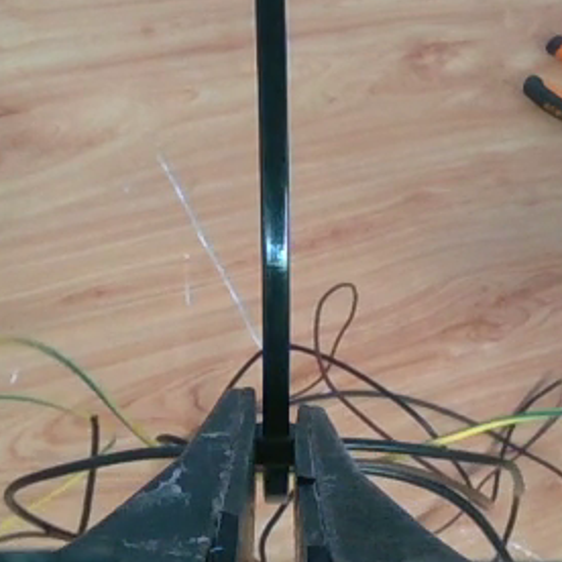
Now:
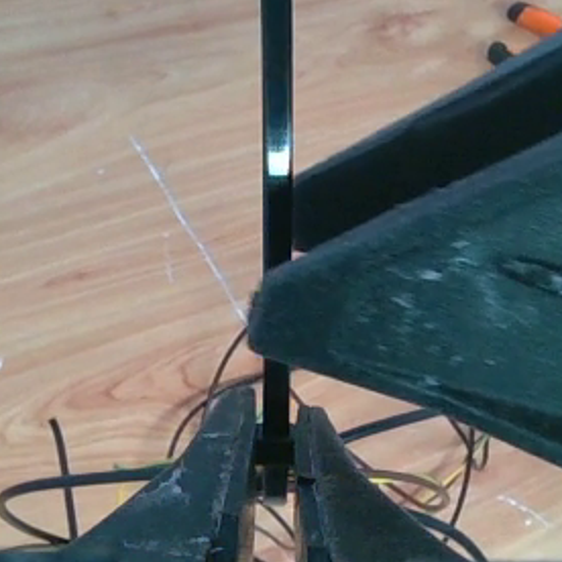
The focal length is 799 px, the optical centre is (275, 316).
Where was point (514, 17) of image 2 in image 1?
[553, 50]
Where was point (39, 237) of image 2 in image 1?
[62, 252]
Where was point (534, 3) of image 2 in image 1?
out of view
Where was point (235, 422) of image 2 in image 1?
on the gripper
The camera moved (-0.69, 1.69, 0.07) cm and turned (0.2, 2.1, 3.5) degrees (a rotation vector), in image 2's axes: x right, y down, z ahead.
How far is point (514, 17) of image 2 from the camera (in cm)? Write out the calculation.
Match in image 1: (553, 50)
Lens distortion: small
With the camera's turn undone = (553, 50) rotated by (-0.2, -2.1, -3.5) degrees = (504, 41)
Parallax in y = 41 - 17 = 24 px
Pixels from centre = 41 - 316 = -275 px
Depth = (focal length * move down - pixels from centre * move ahead) / parallax = (799 * 1.69 - (-275) * 0.07) / 24 = (1350.31 - (-19.25)) / 24 = 1369.56 / 24 = 57.1 cm
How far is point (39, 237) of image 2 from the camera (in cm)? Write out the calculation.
Match in image 1: (62, 252)
Lens distortion: small
With the camera's turn undone = (62, 252) rotated by (-0.2, -2.1, -3.5) degrees = (27, 268)
Parallax in y = 268 - 237 = 31 px
Pixels from centre = 268 - 316 = -48 px
Depth = (focal length * move down - pixels from centre * move ahead) / parallax = (799 * 1.69 - (-48) * 0.07) / 31 = (1350.31 - (-3.36)) / 31 = 1353.67 / 31 = 43.7 cm
